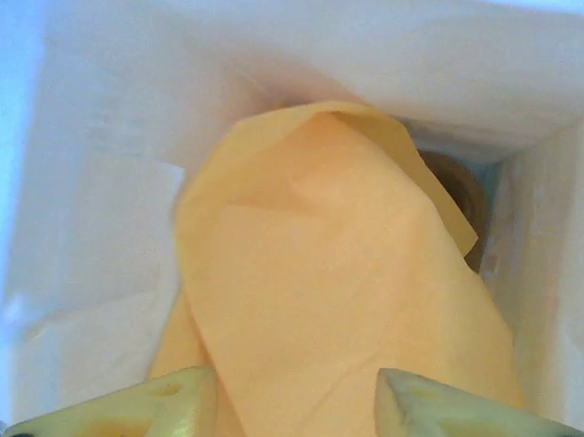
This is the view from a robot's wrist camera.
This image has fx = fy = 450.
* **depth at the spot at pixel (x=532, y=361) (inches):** 7
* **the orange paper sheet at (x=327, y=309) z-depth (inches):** 6
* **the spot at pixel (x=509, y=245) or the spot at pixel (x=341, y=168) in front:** spot at pixel (x=341, y=168)
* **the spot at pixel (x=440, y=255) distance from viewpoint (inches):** 6
